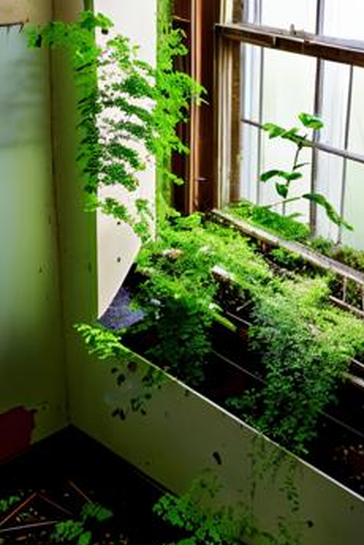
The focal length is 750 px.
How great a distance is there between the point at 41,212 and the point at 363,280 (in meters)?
1.12

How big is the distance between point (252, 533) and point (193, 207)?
103 centimetres

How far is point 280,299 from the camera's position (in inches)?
81.4

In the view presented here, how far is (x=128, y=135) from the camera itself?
2.31m

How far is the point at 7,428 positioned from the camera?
2.79 m

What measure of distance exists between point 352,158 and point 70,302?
1183mm

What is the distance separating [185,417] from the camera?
7.90 feet

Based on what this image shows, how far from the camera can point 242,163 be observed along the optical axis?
2.45 metres

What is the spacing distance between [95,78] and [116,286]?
77 centimetres

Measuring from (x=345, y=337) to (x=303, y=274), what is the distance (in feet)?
1.01

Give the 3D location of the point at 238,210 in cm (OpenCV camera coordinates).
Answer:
(18, -19, 236)

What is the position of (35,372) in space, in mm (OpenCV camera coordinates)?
(-523, 352, 2804)

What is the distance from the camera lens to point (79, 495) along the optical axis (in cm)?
279

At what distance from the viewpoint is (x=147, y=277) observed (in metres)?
2.50

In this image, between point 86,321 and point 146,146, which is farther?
point 86,321

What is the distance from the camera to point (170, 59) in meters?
2.24

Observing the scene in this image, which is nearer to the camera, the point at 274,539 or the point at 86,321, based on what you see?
the point at 274,539

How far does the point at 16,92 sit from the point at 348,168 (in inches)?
41.9

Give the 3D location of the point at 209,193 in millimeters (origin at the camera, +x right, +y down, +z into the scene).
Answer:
(94, -269, 2549)

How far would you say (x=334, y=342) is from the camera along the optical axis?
1.99 metres
